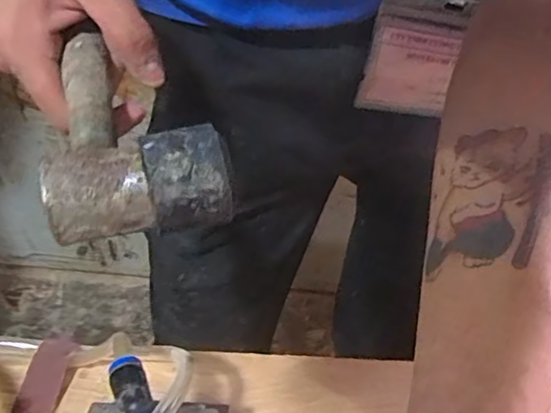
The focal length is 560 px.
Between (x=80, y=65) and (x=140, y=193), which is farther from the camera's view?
(x=80, y=65)

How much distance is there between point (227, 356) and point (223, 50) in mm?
231

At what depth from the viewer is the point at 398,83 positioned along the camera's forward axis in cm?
38.1

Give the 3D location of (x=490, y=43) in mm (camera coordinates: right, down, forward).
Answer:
(110, -83, 280)

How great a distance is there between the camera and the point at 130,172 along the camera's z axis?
25.2 cm

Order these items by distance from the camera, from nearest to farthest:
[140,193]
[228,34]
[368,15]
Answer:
[140,193]
[368,15]
[228,34]

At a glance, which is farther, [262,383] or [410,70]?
[410,70]

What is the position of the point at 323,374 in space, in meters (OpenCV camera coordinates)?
(0.031, 0.105, 0.340)

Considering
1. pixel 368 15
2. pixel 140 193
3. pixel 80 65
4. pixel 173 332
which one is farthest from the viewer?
pixel 173 332

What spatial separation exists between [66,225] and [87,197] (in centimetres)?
1.6

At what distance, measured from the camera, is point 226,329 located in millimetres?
584

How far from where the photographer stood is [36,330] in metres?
1.333

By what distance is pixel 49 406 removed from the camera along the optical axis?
32.1 cm

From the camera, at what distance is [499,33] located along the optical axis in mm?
278

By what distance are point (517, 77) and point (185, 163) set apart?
16.2 cm

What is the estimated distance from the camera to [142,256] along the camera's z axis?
1337 mm

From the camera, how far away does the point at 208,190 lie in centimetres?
25.4

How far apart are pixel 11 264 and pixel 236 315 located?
3.576 ft

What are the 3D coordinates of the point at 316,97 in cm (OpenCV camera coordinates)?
(3.3, -8.3, 43.7)

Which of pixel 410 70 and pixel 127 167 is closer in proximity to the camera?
pixel 127 167

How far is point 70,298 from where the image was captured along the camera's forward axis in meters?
1.390

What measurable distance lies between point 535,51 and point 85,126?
0.720ft

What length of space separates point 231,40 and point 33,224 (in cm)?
107.9
